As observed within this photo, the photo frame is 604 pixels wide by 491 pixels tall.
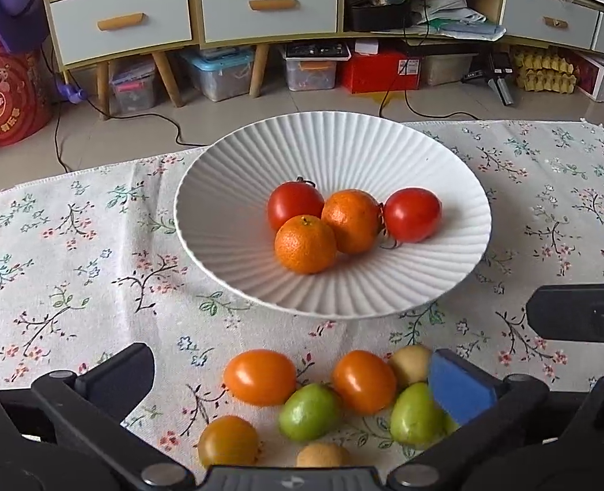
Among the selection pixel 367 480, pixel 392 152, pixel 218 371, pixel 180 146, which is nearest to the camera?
pixel 367 480

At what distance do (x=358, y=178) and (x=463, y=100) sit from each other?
3.490 feet

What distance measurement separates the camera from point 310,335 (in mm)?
249

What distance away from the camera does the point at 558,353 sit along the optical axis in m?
0.235

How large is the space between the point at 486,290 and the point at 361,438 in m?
0.133

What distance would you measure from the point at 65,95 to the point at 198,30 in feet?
1.448

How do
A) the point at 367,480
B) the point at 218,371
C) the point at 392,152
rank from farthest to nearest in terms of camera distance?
1. the point at 392,152
2. the point at 218,371
3. the point at 367,480

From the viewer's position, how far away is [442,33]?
1.080m

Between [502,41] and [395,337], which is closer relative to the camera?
[395,337]

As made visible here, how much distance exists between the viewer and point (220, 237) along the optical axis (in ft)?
0.867

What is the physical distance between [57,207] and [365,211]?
0.263 meters

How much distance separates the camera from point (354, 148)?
1.117 feet

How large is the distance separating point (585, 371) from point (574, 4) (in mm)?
1457

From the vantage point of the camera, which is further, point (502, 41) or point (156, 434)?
point (502, 41)

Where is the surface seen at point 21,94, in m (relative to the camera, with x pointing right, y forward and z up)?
(-0.805, 0.991, 0.441)

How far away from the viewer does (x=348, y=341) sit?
0.247 metres

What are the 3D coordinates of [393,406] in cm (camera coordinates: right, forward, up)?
(5.0, 21.6, -8.6)

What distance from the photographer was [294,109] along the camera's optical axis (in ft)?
3.713

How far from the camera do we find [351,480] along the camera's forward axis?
0.059 metres

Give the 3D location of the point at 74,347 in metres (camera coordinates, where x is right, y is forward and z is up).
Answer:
(-0.142, 0.237, -0.064)

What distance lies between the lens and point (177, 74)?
1130mm

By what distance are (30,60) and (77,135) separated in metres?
0.294

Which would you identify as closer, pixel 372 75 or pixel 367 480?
pixel 367 480
